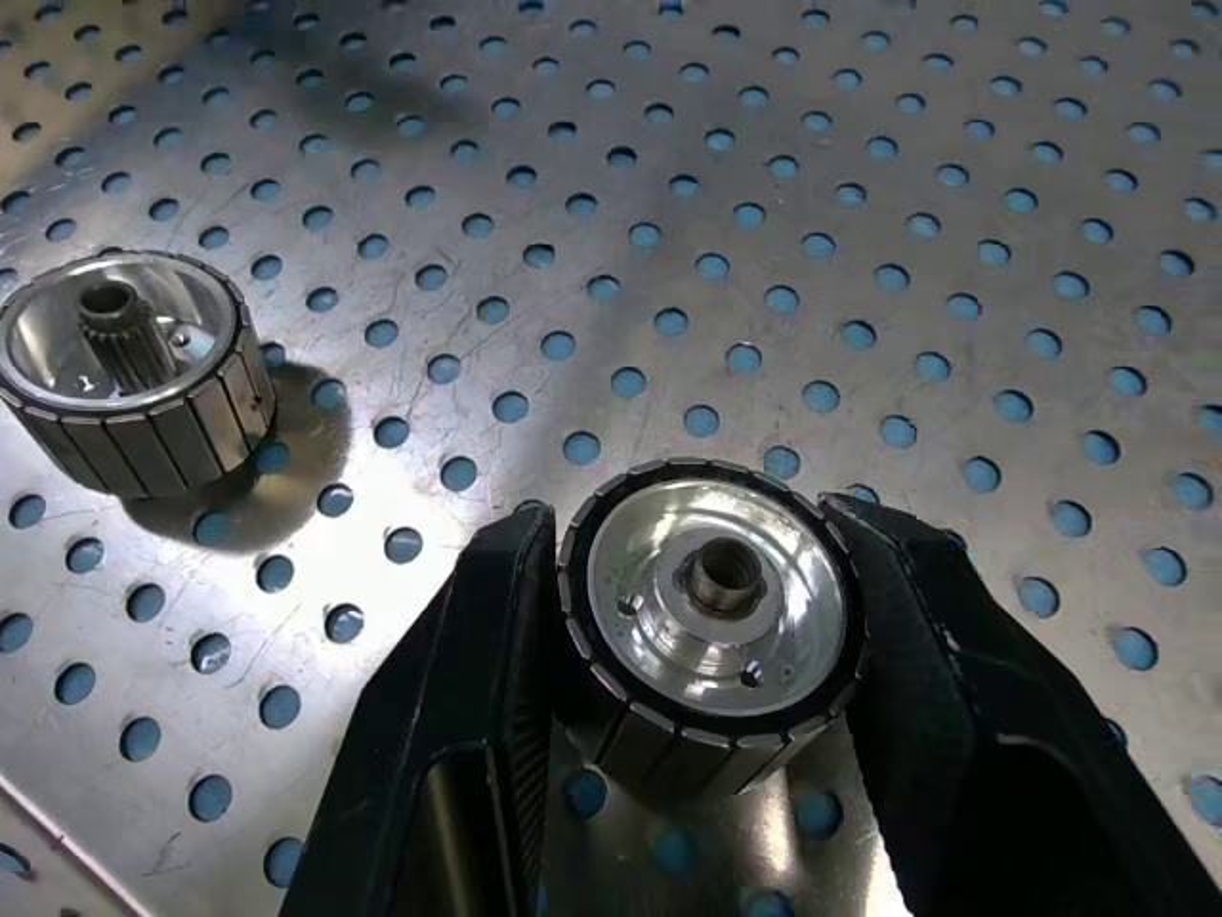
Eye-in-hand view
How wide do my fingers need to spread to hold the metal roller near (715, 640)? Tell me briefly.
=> Probably around 35 millimetres.
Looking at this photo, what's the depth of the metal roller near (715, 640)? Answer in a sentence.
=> I'd say 83 millimetres.
